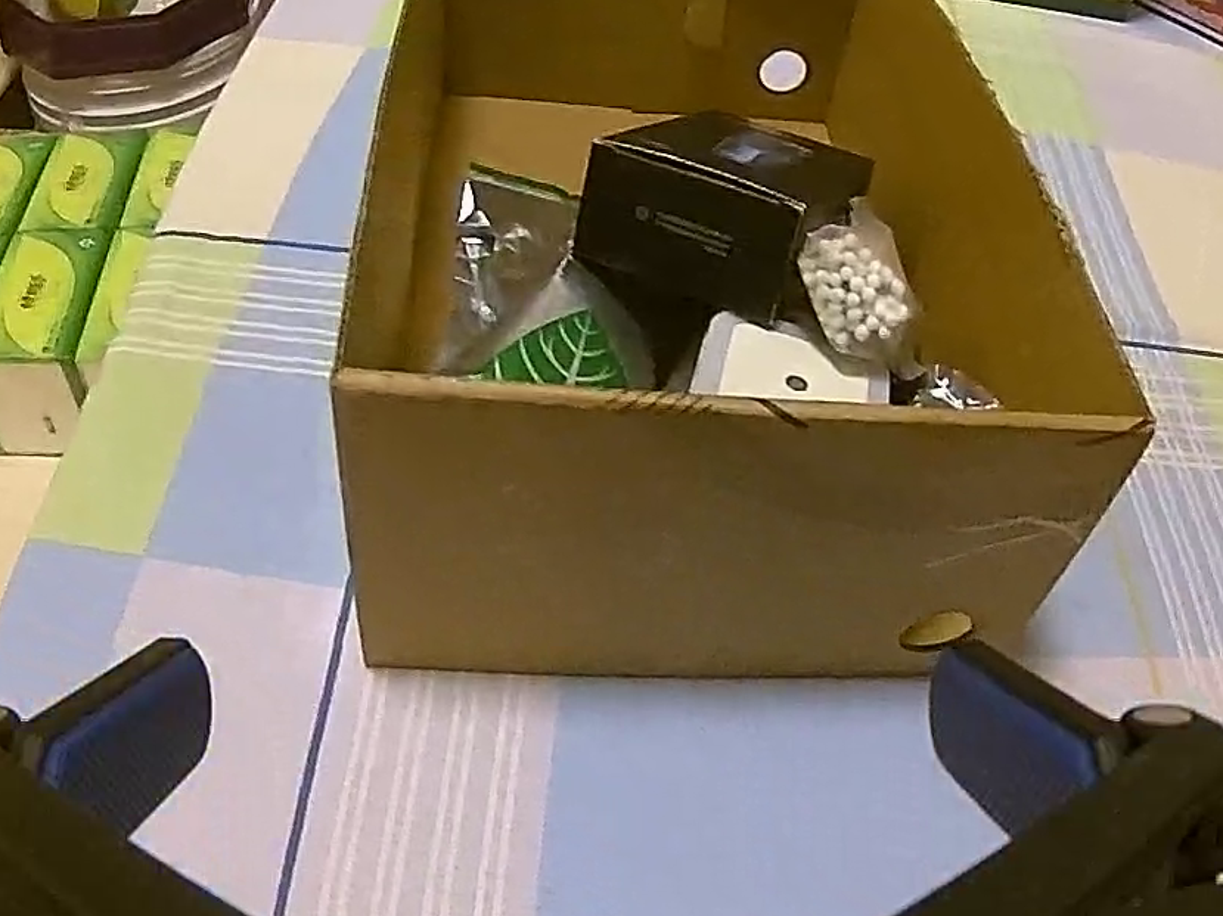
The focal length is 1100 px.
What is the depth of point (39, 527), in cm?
35.9
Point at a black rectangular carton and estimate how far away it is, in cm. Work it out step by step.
Location: (720, 207)
Opposite edges: (584, 180), (809, 236)
Size in pixels = sqrt((809 - 584)**2 + (236 - 180)**2) = 232 px
Real size ~ 8.1 cm
Depth = focal length * real size / size in pixels = 1100 * 8.1 / 232 = 38.4 cm
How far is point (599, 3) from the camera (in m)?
0.519
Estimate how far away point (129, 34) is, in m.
1.046
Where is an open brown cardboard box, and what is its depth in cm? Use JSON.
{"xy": [720, 509], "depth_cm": 27.4}
